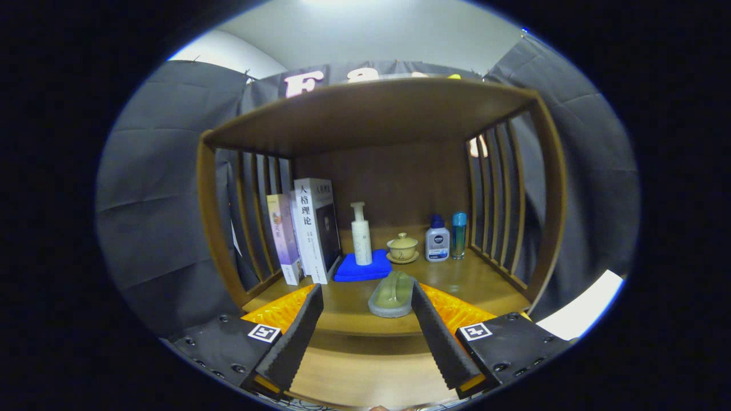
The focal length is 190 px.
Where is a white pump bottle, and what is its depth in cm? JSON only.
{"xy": [361, 233], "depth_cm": 45.3}
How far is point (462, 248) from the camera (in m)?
0.44
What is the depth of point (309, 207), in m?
0.37
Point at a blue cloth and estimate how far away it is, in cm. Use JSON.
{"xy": [351, 272], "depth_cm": 40.8}
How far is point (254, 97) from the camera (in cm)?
80.1
